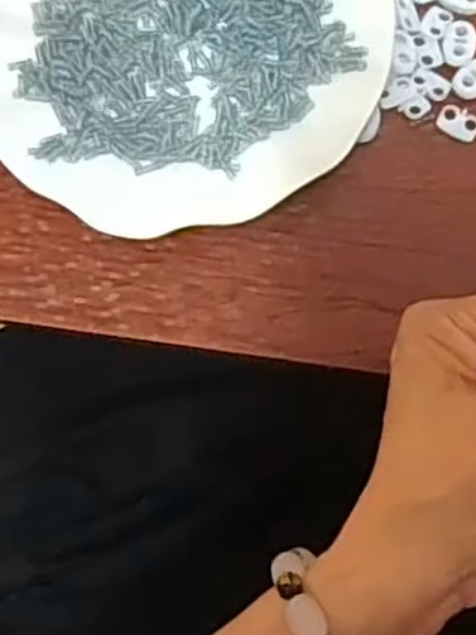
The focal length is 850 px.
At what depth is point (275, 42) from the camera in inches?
14.71

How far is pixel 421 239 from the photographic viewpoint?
0.363 metres

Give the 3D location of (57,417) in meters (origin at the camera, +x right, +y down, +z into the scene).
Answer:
(-0.093, 0.051, 0.456)

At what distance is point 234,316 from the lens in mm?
362

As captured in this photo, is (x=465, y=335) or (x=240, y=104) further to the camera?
(x=240, y=104)

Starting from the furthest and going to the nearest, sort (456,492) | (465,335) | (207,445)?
(207,445) → (465,335) → (456,492)

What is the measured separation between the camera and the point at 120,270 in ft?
1.212

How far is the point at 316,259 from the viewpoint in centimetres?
36.4

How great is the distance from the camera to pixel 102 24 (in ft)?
1.255

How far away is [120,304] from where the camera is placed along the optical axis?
1.199 ft

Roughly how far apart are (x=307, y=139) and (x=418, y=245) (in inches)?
2.62

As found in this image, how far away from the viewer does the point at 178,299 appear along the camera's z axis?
36.6cm

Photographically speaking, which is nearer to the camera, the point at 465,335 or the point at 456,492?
the point at 456,492

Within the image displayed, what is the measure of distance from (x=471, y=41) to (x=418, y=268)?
0.359 ft

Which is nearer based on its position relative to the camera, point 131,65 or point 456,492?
point 456,492

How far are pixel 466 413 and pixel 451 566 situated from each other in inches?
1.71

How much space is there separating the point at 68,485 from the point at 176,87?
8.41 inches

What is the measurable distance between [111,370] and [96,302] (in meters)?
0.114

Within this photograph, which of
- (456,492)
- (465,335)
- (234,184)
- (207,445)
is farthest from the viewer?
(207,445)

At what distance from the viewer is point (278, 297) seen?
0.362m

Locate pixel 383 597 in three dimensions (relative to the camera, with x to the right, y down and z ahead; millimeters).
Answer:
(42, 80, 251)

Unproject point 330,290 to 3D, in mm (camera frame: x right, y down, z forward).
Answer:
(39, -11, 361)

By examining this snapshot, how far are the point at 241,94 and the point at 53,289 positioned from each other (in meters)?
0.118
